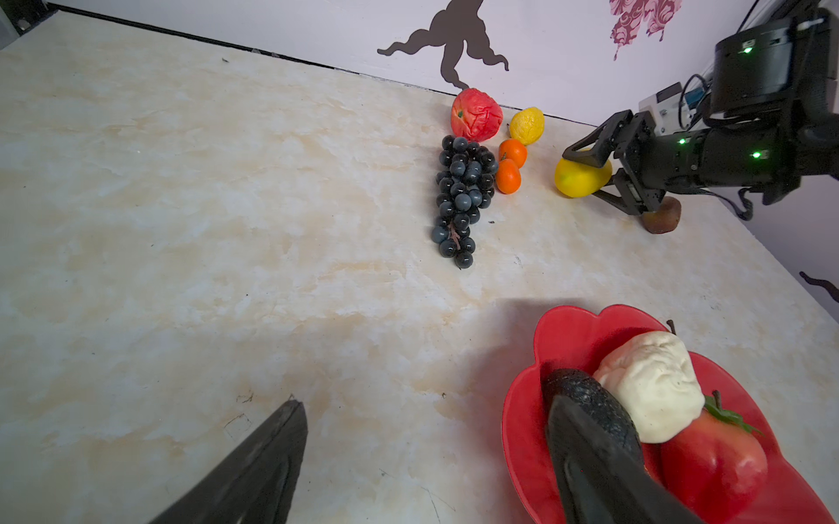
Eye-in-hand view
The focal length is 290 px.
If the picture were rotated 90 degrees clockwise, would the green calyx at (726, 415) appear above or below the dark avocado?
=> below
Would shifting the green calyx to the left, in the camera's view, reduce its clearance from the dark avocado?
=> yes
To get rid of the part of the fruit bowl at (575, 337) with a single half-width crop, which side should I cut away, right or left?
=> right
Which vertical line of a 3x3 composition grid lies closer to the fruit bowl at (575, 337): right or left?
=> right
